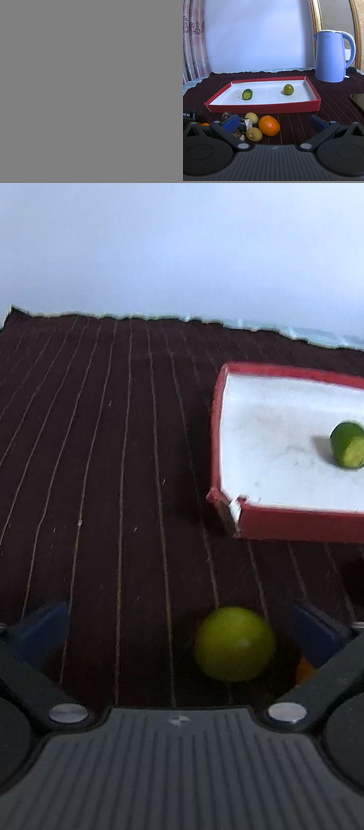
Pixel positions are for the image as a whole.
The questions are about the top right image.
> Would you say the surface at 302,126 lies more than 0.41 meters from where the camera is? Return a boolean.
false
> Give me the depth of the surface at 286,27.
0.811 meters
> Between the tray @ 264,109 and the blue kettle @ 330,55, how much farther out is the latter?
0.141 meters
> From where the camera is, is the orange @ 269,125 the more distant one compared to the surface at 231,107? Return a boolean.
false
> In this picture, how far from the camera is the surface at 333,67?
0.409 meters
